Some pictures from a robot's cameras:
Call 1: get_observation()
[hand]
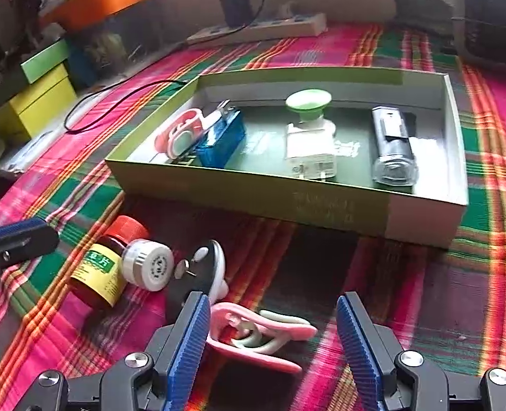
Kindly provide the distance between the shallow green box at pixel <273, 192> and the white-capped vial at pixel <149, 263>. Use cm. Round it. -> 8
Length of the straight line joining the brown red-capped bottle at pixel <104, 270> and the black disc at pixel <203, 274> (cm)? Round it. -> 6
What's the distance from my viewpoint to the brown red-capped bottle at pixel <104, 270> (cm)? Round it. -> 16
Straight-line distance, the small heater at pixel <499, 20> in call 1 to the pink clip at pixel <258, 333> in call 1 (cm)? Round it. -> 40
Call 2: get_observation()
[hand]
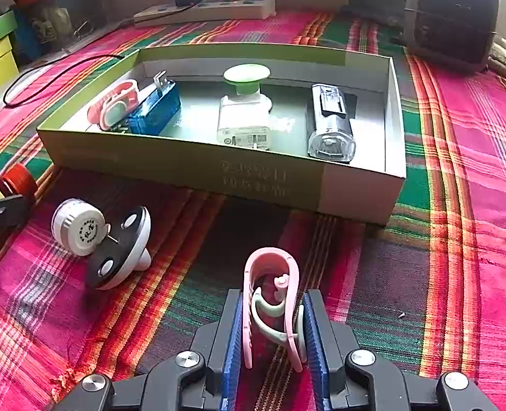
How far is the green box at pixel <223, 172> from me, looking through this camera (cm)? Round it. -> 16
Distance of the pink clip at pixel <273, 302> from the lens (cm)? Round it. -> 12
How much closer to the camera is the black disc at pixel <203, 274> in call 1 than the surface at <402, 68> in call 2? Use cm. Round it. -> 15
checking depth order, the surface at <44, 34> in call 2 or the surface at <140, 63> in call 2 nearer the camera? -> surface at <140, 63> in call 2
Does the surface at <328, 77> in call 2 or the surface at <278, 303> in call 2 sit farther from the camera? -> surface at <328, 77> in call 2
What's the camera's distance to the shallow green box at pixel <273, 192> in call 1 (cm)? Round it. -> 17
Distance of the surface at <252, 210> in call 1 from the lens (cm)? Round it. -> 19
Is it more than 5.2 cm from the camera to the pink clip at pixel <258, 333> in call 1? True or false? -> True.
